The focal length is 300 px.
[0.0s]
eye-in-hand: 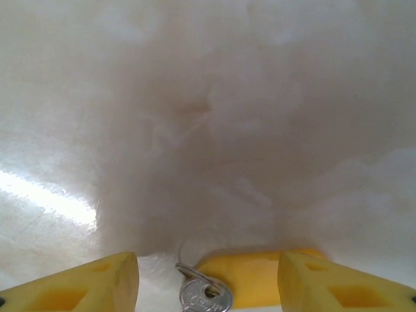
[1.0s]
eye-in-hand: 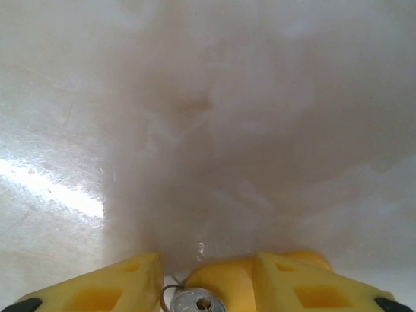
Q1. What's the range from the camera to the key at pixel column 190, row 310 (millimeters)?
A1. 101

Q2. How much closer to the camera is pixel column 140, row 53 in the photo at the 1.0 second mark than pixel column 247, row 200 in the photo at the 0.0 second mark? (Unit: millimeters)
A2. 22

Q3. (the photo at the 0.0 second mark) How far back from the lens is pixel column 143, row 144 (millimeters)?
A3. 89

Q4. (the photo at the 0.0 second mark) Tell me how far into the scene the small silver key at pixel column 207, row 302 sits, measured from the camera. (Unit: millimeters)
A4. 106

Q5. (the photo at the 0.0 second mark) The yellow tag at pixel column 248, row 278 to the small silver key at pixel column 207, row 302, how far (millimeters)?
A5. 19

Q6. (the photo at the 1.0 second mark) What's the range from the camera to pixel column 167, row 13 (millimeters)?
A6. 70

